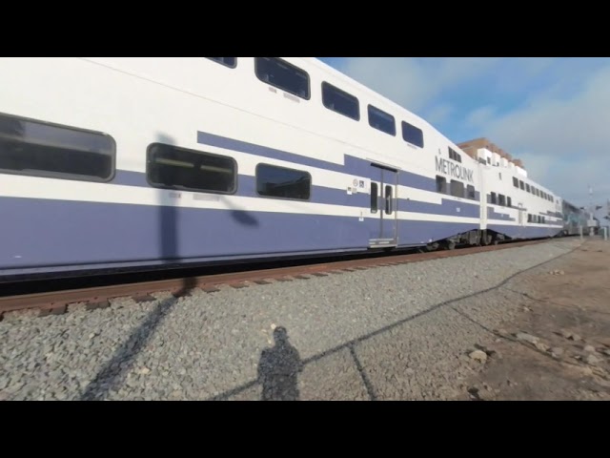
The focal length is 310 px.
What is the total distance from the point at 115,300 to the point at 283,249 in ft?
9.07

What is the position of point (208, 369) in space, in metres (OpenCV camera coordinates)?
(-0.85, 1.23, 2.74)

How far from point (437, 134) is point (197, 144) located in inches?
340

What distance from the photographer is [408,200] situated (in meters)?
8.72

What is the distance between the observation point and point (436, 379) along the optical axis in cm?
290

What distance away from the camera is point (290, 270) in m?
6.07

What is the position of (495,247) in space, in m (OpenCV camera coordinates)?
(8.86, 0.87, 14.61)

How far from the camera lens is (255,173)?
528 centimetres

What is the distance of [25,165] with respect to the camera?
3.32m

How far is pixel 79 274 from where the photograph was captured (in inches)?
174

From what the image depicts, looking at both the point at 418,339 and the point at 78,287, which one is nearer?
the point at 418,339

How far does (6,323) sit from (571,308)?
828 centimetres

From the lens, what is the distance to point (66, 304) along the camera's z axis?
3.66 metres

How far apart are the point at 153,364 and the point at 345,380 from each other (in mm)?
1672

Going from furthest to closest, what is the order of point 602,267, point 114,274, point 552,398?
1. point 602,267
2. point 114,274
3. point 552,398

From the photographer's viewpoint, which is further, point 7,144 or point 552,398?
point 7,144

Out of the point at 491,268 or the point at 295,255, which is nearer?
the point at 295,255

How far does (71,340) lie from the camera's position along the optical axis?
2.93 m

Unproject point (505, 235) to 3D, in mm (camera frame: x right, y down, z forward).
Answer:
(10686, 330, 16703)

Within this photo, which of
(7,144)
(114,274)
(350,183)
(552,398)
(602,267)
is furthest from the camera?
(602,267)

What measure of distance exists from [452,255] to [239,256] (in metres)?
8.01

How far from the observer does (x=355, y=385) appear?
8.87 feet

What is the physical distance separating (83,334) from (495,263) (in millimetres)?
10660
